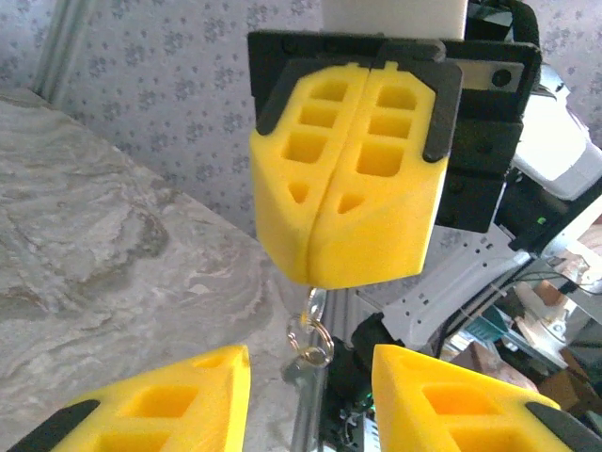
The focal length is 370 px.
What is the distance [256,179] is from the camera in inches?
3.76

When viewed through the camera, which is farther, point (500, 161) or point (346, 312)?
point (346, 312)

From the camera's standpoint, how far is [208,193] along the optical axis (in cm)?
82.8

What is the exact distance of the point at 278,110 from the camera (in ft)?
0.333

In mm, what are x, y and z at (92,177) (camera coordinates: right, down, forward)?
(-363, -84, 625)

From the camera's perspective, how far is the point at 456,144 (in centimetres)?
13.6

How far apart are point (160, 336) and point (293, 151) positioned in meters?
0.438

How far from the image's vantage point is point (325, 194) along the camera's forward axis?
8.4 cm

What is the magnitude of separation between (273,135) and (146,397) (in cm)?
6.6

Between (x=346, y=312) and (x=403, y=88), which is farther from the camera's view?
(x=346, y=312)

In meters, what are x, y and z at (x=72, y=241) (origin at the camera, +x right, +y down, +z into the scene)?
(-0.317, 0.020, 0.498)

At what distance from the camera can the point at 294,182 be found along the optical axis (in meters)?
0.087

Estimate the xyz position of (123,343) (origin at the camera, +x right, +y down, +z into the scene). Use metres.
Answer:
(-0.213, 0.136, 0.428)

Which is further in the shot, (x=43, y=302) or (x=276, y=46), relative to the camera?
(x=43, y=302)

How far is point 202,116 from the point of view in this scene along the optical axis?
762mm

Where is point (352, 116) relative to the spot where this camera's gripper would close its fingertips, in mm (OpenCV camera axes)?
(11, -64, 4)

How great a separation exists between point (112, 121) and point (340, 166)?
84.8 centimetres

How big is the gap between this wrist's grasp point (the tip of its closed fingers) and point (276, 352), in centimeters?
49.7

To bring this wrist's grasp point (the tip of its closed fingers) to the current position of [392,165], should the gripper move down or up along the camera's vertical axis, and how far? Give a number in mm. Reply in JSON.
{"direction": "up", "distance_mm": 50}

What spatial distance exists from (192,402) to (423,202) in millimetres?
64

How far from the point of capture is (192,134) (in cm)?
78.0

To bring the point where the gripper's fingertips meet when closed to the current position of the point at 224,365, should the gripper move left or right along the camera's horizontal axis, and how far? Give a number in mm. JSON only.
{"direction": "left", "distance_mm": 18}

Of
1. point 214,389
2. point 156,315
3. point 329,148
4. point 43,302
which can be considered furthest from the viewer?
point 156,315

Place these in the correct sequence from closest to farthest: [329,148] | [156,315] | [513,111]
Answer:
[329,148], [513,111], [156,315]

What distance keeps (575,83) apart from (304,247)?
2.664 feet

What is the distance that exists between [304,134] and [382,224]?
32 mm

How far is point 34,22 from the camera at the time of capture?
66.5 centimetres
